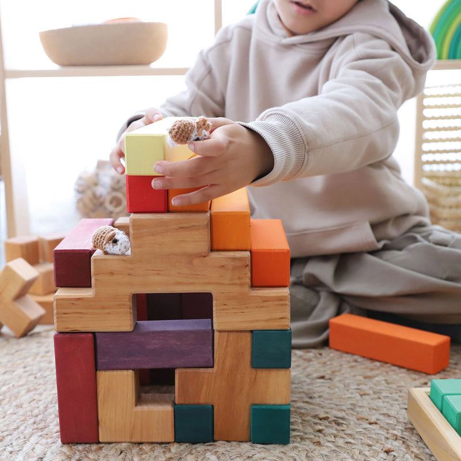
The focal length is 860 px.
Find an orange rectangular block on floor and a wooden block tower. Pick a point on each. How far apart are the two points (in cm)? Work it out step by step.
Orange rectangular block on floor: pixel (389, 343), depth ≈ 114.5 cm
Wooden block tower: pixel (174, 321), depth ≈ 94.4 cm
Offset across the image ≈ 27.7 cm
Depth offset = 114.5 - 94.4 = 20.1 cm
Straight-line distance = √(offset across the image² + depth offset²) = √(27.7² + 20.1²) = 34.2 cm
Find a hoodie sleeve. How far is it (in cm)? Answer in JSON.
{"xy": [340, 114], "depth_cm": 102.2}
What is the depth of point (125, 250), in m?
0.898
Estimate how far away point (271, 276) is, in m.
0.911
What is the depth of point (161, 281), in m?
0.894
